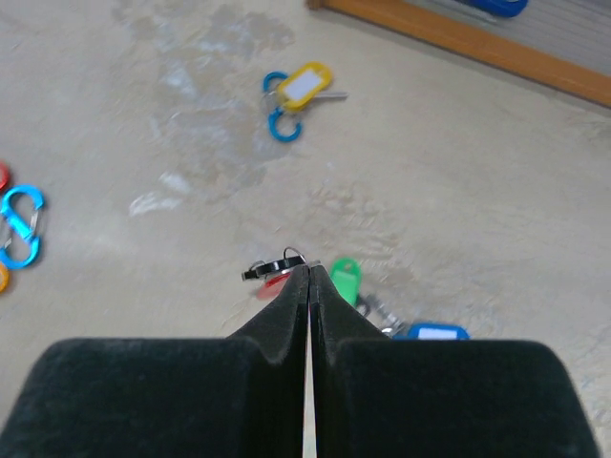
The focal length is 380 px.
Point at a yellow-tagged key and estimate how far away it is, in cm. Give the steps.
Location: (298, 90)
Opposite edges: (293, 74), (313, 96)
Size in the image = √((313 - 293)² + (96 - 74)²) = 30 px
True size ≈ 2.2 cm
Distance from the camera = focal length · true size / size in the image = 380 · 2.2 / 30 = 27.9 cm
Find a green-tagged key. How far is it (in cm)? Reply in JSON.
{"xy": [345, 269], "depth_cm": 26.4}
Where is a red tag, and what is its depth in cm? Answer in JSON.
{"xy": [263, 291], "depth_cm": 25.6}
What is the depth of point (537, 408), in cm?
3.1
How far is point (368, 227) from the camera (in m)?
0.271
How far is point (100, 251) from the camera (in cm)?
24.2
